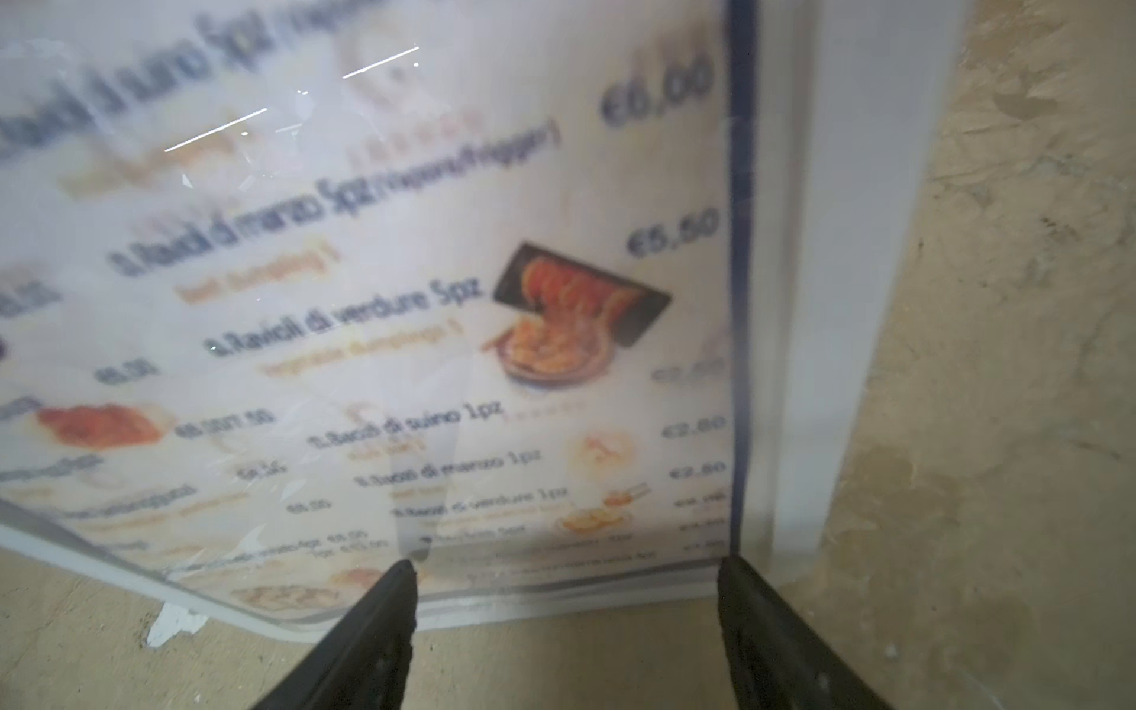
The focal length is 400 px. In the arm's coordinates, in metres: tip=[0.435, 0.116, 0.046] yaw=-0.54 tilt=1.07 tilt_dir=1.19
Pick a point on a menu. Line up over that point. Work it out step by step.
Menu: pixel (368, 333)
Spot straight below the gripper: (593, 591)
Offset right in the image: about -0.010 m
Offset up in the image: about 0.023 m
Image right, in the arm's axes = (cos(yaw), sin(yaw)) = (cos(-0.54), sin(-0.54)) = (0.858, -0.514)
Image up, in the arm's axes = (-sin(yaw), cos(yaw)) = (0.514, 0.858)
Move = offset right * image right + offset up * image up = -0.010 * (0.858, -0.514) + 0.023 * (0.514, 0.858) = (0.003, 0.025) m
Goal = tip + move = (0.435, 0.116) + (0.003, 0.025) = (0.438, 0.141) m
Length of the move = sqrt(0.003^2 + 0.025^2) = 0.025 m
Lined up to begin with (within 0.02 m)? 0.025 >= 0.02, so no
